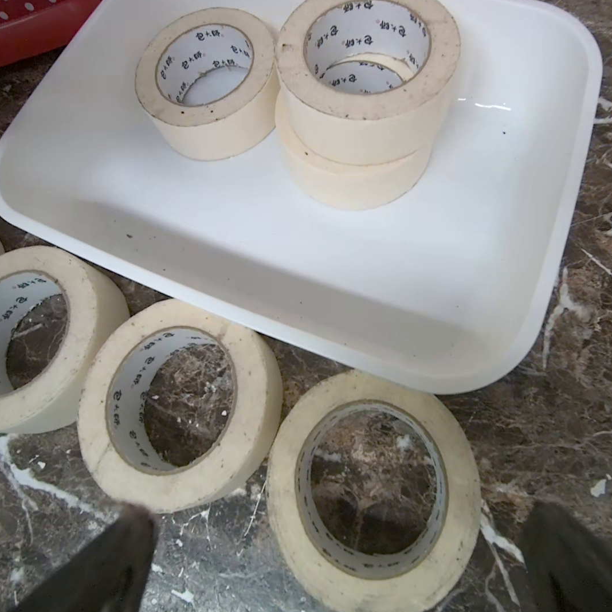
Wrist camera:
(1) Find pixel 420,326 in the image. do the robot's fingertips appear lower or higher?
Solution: lower
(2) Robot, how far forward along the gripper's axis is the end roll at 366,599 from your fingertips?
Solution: ~0.045 metres
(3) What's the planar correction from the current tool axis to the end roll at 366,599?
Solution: 0.010 metres right, 0.114 metres down
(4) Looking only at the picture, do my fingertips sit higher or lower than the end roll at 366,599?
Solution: higher
